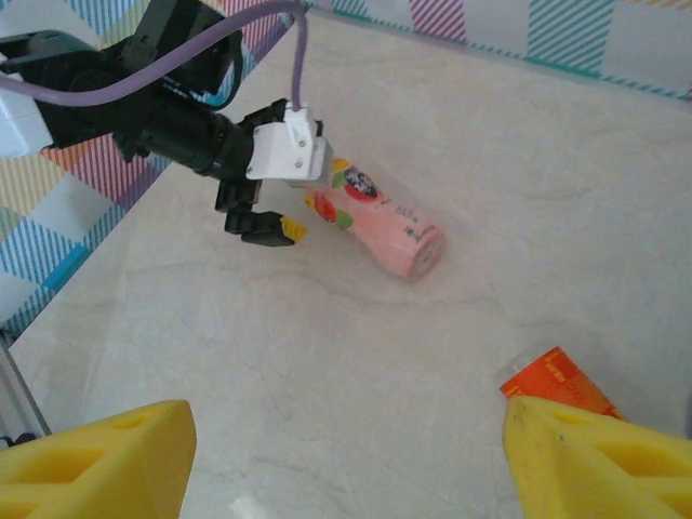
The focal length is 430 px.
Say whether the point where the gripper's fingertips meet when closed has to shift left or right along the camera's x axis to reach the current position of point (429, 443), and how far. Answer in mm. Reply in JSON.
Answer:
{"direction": "right", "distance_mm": 77}

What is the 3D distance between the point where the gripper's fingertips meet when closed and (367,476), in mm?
329

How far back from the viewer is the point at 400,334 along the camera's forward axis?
1.387 feet

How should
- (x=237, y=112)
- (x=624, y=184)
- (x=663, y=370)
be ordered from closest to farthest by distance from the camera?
1. (x=663, y=370)
2. (x=624, y=184)
3. (x=237, y=112)

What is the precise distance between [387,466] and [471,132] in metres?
0.369

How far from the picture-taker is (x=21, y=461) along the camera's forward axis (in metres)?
0.065

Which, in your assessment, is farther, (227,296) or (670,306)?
(227,296)

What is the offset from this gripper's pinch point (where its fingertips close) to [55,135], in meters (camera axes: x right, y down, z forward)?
(-0.194, -0.120, 0.191)

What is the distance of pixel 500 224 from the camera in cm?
43.4

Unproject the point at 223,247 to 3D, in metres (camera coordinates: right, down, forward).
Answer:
(-0.154, -0.018, 0.555)

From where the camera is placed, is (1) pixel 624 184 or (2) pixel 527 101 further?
(2) pixel 527 101

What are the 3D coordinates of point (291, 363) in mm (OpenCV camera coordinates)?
(-53, 109, 452)

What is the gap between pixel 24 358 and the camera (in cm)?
60.2

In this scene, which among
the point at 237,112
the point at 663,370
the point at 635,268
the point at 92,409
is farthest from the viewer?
the point at 237,112

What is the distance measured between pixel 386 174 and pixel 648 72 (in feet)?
0.956

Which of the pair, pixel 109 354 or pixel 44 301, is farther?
pixel 44 301

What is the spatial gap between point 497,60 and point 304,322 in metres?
0.406

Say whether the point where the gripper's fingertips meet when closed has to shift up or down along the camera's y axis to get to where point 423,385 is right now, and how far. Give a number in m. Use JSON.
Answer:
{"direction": "down", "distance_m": 0.081}

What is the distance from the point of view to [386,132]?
53.7 centimetres

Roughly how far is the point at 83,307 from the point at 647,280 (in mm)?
677

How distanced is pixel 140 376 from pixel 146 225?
228 mm

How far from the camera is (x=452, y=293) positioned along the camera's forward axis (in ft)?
1.383

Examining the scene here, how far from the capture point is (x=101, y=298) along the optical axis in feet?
1.954

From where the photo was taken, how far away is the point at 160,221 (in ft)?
2.031

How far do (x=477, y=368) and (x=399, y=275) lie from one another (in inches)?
4.39

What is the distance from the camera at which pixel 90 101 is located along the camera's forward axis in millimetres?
262

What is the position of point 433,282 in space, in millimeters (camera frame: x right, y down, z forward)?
(94, 22, 433)
